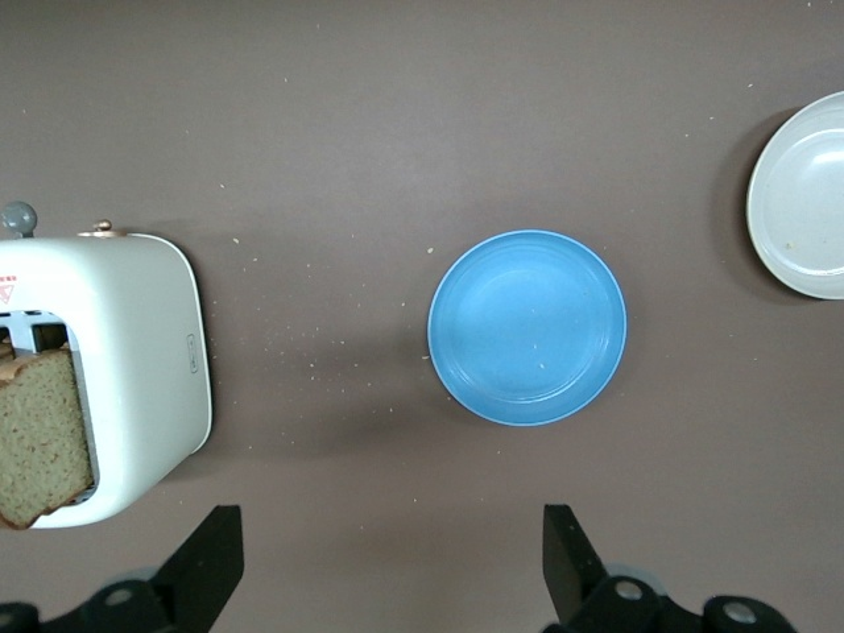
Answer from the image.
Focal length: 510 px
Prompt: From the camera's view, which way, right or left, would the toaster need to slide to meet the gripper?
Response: Right

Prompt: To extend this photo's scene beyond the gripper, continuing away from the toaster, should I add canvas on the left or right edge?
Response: Right

